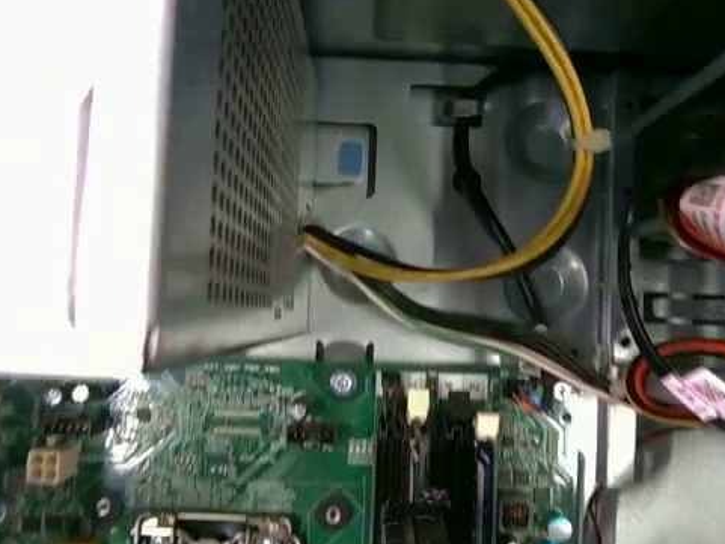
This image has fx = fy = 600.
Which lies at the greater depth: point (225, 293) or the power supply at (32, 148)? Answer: point (225, 293)
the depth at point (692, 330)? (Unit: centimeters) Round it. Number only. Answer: 20
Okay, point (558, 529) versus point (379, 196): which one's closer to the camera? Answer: point (558, 529)
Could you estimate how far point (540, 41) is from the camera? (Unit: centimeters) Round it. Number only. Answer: 13
